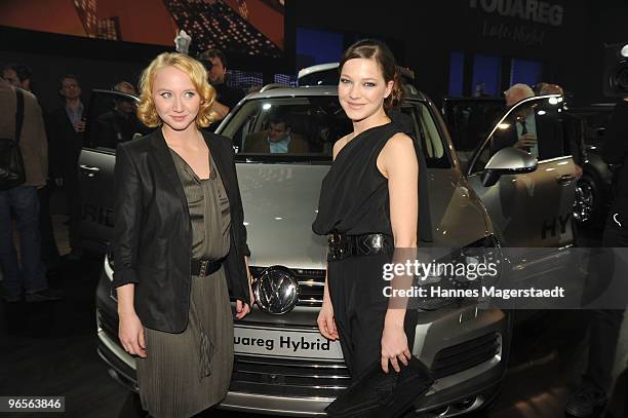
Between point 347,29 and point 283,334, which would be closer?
point 283,334

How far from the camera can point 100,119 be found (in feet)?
13.7

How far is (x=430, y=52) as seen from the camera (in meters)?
13.3

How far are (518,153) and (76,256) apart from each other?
153 inches

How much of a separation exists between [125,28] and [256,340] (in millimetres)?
6467

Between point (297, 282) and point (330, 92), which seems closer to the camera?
point (297, 282)

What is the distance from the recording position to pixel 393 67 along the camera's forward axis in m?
1.55

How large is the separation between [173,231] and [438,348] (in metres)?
1.08

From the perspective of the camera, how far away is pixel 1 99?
3674 mm

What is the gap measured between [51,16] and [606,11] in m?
18.1

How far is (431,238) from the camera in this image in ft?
5.39

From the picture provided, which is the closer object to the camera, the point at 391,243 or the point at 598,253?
the point at 391,243

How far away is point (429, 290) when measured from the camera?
2119 millimetres

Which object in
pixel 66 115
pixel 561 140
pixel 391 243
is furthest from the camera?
pixel 66 115

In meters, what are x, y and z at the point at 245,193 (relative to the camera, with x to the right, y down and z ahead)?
(-0.32, -0.07, 2.66)

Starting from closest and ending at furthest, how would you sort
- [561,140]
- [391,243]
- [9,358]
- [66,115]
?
[391,243] → [9,358] → [561,140] → [66,115]

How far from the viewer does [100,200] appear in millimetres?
3672

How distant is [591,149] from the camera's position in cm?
696

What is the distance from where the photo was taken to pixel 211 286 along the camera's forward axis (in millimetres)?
1688

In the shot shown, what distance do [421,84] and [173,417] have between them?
494 inches

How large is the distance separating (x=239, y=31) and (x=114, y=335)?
23.9ft

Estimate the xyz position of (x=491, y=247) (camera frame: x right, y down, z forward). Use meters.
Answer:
(0.74, 0.16, 2.35)

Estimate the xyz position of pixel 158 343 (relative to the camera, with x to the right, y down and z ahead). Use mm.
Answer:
(-444, 384, 1601)
